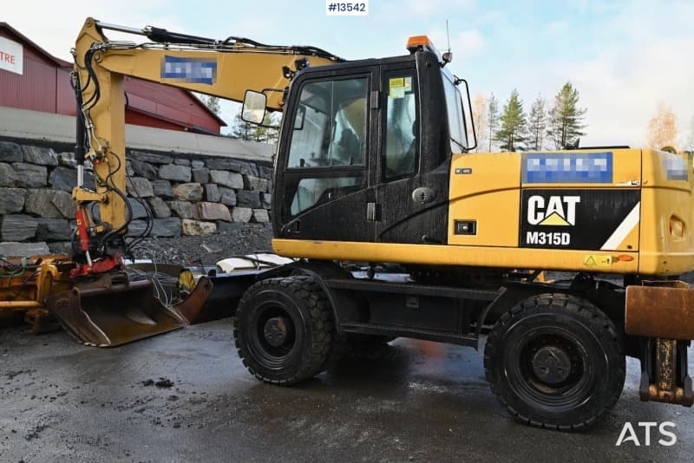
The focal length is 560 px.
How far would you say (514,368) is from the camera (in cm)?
388

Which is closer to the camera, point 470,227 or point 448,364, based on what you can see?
point 470,227

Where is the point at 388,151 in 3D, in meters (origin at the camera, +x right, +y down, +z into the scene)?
(0.32, -0.63, 4.38)

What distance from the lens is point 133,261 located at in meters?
7.66

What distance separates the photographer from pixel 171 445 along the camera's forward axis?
3.51 metres

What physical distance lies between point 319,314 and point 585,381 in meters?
2.05

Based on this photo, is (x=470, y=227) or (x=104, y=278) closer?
(x=470, y=227)

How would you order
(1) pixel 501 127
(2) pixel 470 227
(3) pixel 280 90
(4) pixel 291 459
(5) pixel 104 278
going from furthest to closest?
1. (1) pixel 501 127
2. (5) pixel 104 278
3. (3) pixel 280 90
4. (2) pixel 470 227
5. (4) pixel 291 459

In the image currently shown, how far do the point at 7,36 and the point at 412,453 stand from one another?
16.2 meters

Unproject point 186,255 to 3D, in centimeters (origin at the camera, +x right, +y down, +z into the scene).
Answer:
(-330, 49, 1145)

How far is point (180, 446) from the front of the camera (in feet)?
11.5

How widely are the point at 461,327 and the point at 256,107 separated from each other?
254 centimetres

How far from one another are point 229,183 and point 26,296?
25.6 feet

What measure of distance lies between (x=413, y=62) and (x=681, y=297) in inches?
98.2

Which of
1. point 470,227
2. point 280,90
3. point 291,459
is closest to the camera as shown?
point 291,459

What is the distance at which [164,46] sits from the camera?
5945 mm

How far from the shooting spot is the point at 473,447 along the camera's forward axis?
3521 mm

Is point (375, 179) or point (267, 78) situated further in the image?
point (267, 78)

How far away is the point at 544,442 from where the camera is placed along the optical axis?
360 centimetres

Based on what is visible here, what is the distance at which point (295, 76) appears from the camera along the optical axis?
4.81 m

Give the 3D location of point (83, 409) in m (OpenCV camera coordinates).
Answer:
(-1.95, 1.32, 4.11)

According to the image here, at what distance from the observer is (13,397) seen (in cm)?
436

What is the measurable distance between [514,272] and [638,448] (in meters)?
1.54
